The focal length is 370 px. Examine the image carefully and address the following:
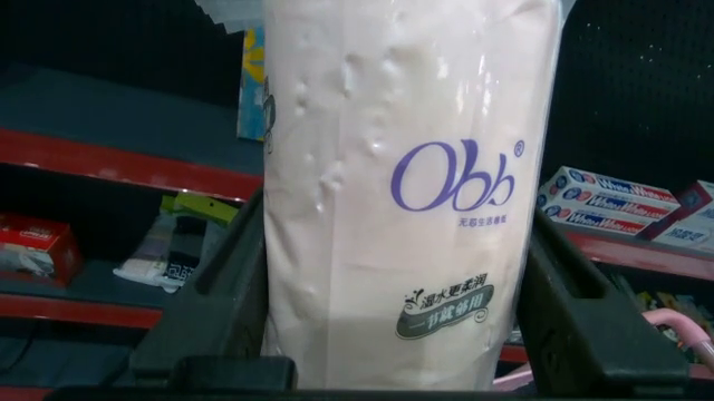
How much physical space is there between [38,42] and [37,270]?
418 millimetres

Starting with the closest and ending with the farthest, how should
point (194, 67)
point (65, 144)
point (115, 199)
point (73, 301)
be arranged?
point (65, 144) < point (194, 67) < point (73, 301) < point (115, 199)

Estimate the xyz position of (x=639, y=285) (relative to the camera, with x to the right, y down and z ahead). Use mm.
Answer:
(924, 277, 1173)

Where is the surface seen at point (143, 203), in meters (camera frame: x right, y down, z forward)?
(-0.508, 0.006, 0.868)

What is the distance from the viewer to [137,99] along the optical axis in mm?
527

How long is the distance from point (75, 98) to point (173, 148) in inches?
6.41

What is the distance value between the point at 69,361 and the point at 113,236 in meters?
0.44

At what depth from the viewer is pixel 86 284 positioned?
725 millimetres

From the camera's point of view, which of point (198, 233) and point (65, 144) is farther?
point (198, 233)

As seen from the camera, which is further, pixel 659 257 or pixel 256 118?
pixel 659 257

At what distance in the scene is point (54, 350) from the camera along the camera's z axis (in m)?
0.96

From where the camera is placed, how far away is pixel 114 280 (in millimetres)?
743

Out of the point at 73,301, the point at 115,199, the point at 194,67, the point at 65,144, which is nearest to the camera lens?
the point at 65,144

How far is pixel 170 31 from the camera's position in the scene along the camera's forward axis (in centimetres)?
49.6

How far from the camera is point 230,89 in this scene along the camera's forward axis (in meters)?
0.55

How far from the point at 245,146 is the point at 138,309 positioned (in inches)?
17.97

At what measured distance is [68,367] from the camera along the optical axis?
951 mm

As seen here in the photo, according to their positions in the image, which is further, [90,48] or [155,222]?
[155,222]

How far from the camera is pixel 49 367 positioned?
3.092ft

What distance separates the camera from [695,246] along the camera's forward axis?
0.64 metres

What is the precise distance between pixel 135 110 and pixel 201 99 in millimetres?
93

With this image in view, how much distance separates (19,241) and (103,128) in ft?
1.15

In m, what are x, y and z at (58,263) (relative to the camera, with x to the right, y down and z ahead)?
(-0.549, 0.116, 0.668)
